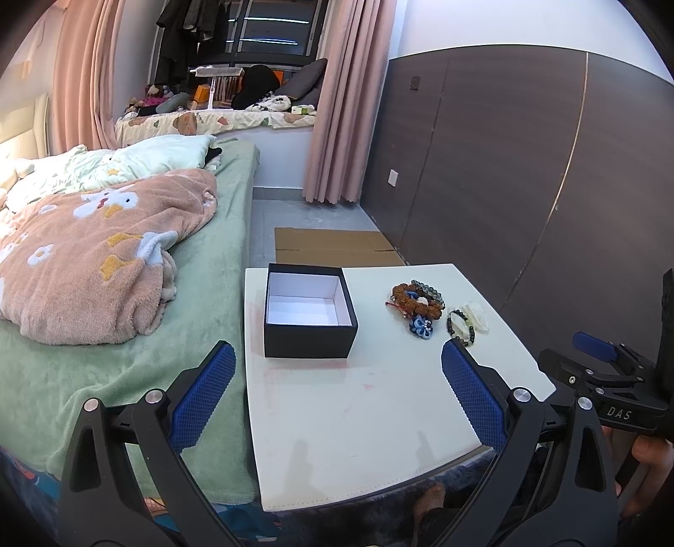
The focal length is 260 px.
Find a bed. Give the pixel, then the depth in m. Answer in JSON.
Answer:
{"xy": [126, 337], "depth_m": 0.253}

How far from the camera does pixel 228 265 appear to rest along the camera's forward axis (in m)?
0.441

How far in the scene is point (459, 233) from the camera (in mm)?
1000

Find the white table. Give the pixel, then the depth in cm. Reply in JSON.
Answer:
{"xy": [358, 412], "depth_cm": 25.7}

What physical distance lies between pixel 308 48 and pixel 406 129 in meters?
1.717

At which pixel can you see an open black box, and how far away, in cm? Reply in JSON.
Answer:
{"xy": [309, 316], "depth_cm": 36.6}

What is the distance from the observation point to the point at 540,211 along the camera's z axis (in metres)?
0.613

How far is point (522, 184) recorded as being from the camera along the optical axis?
67.2 cm

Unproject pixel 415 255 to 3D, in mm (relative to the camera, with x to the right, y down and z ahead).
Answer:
(413, -76, 1325)

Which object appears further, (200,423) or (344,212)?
(344,212)

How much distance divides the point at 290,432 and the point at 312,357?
4.07 inches

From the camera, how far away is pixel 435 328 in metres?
0.389

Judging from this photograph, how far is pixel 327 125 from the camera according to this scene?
4.918 feet

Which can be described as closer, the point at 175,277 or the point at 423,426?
the point at 423,426

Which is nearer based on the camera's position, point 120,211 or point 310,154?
point 120,211

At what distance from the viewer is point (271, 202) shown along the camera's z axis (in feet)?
5.987

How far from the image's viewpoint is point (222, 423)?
0.713ft

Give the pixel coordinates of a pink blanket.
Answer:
(93, 253)

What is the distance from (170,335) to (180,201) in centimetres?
35.4

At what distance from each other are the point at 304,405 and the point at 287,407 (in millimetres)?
19

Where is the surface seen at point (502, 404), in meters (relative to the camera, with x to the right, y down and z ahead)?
(0.052, 0.042, 0.061)
